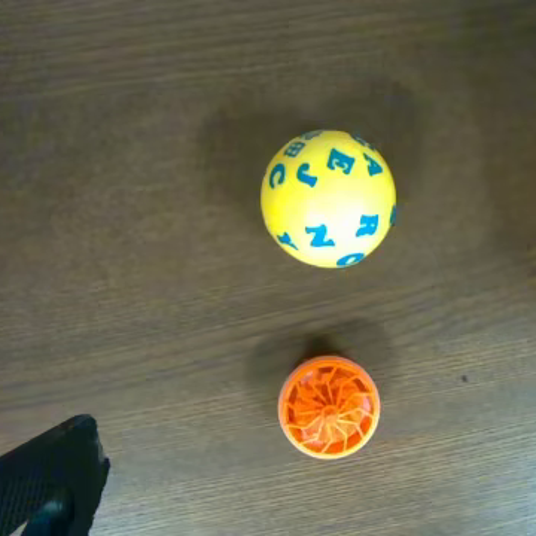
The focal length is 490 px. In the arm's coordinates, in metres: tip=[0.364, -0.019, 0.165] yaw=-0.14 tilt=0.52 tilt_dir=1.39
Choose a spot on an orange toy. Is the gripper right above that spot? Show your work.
Orange toy: pixel (328, 404)
Going straight down, the gripper lands at: (329, 354)
Gap right in the image: about 0.000 m
Gap up in the image: about -0.023 m
Image right, in the arm's axes = (cos(yaw), sin(yaw)) = (cos(-0.14), sin(-0.14)) = (0.990, -0.140)
Image up, in the arm's axes = (-sin(yaw), cos(yaw)) = (0.140, 0.990)
Move = gap right * image right + gap up * image up = 0.000 * (0.990, -0.140) + (-0.023) * (0.140, 0.990) = (-0.003, -0.023) m
Target = tip + move = (0.364, -0.019) + (-0.003, -0.023) = (0.361, -0.042) m
Length of the move = sqrt((-0.003)^2 + (-0.023)^2) = 0.023 m
Lined up (within 0.02 m)? 0.023 >= 0.02, so no
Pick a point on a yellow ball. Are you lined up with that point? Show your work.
Yellow ball: pixel (328, 191)
Going straight down, the gripper lands at: (329, 354)
Gap right in the image: about -0.002 m
Gap up in the image: about 0.076 m
Image right, in the arm's axes = (cos(yaw), sin(yaw)) = (cos(-0.14), sin(-0.14)) = (0.990, -0.140)
Image up, in the arm's axes = (-sin(yaw), cos(yaw)) = (0.140, 0.990)
Move = gap right * image right + gap up * image up = -0.002 * (0.990, -0.140) + 0.076 * (0.140, 0.990) = (0.009, 0.076) m
Target = tip + move = (0.364, -0.019) + (0.009, 0.076) = (0.373, 0.057) m
Length of the move = sqrt(0.009^2 + 0.076^2) = 0.077 m
Lined up (within 0.02 m)? 0.077 >= 0.02, so no
